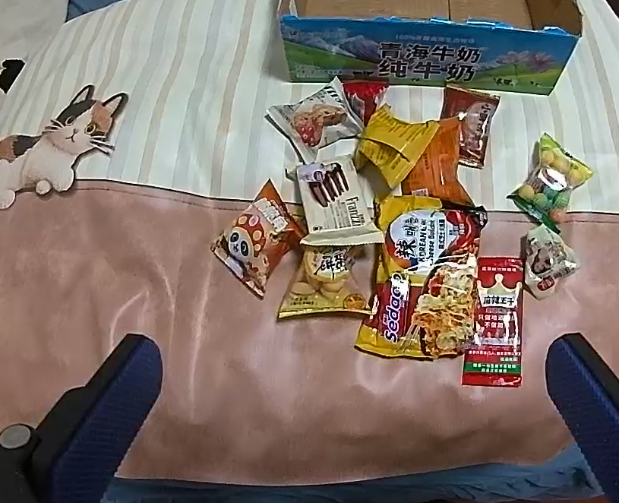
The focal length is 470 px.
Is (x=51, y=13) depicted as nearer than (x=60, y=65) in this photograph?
No

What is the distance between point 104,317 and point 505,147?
0.449 metres

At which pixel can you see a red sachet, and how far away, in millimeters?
[494,323], 407 millimeters

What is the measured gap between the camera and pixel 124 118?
48.9 centimetres

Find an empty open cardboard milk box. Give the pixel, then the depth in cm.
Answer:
(426, 54), 42.5 cm

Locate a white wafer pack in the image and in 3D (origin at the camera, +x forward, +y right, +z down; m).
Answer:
(336, 202), at (0.441, 0.026, -0.046)

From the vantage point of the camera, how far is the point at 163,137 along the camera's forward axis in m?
0.479

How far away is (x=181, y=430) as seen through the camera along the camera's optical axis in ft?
1.355

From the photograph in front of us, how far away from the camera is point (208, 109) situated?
489mm

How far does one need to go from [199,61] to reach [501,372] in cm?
47.3

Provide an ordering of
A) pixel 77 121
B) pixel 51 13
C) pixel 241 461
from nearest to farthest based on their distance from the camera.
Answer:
pixel 241 461, pixel 77 121, pixel 51 13

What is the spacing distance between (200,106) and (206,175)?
0.289 feet

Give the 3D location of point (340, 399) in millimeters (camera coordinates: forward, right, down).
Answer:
(410, 26, 135)

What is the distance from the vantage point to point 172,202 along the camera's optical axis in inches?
18.05

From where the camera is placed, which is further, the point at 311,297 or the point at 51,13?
the point at 51,13

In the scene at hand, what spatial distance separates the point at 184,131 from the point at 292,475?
36.7cm

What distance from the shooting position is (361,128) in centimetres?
45.5

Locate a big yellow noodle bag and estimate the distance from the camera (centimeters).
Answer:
[420, 283], 41.5 centimeters

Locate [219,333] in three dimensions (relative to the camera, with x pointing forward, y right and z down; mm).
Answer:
(427, -85, 77)

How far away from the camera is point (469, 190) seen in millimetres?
443

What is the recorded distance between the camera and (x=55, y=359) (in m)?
0.425

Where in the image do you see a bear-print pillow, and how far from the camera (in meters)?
(0, 17), 0.958 meters
